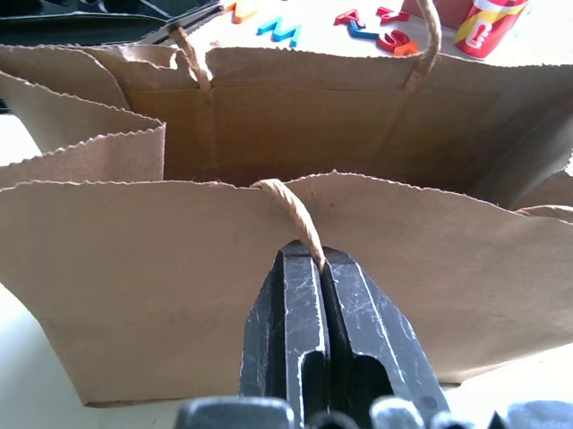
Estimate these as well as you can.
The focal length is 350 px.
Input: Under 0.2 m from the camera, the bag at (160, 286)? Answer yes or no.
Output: yes
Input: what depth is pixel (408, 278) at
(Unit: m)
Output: approximately 0.128 m
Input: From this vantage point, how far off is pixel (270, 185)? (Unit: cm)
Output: approximately 8.5 cm
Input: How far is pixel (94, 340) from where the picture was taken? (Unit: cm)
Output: approximately 12.8 cm
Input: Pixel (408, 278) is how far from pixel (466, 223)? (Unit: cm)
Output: approximately 2.9 cm
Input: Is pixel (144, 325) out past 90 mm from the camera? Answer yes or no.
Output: yes
